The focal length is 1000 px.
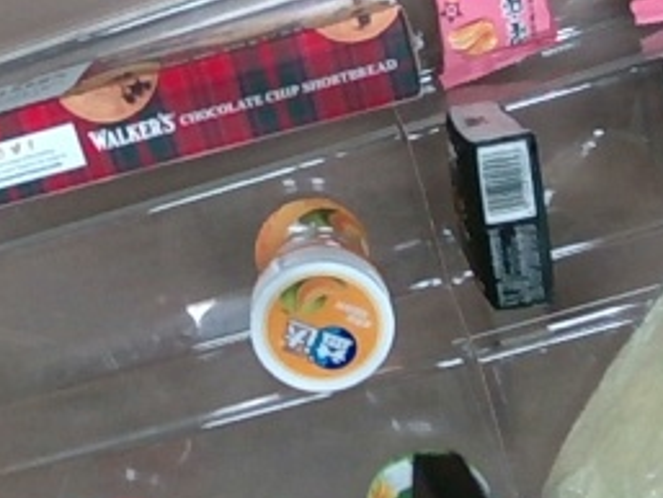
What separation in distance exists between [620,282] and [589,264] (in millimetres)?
20

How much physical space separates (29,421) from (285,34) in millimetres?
219

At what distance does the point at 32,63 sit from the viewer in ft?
1.667

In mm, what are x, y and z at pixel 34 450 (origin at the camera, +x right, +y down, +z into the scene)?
(-132, 89, 440)

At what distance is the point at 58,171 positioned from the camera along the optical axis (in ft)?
1.392

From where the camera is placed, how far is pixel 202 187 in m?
0.523

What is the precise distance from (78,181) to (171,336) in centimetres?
14.1

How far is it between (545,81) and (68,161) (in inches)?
9.83

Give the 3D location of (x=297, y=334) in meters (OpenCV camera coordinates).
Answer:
(-0.014, 0.032, 0.393)

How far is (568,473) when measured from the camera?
0.415 metres

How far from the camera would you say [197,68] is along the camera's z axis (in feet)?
1.352

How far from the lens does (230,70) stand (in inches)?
16.27

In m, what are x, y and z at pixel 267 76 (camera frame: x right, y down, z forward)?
(-0.028, -0.073, 0.415)

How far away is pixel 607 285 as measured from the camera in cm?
56.5

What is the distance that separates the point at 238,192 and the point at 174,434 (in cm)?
14.3

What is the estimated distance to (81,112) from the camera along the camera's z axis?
415 mm

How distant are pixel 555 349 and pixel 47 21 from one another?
0.299 m

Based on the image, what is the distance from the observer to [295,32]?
0.410 metres
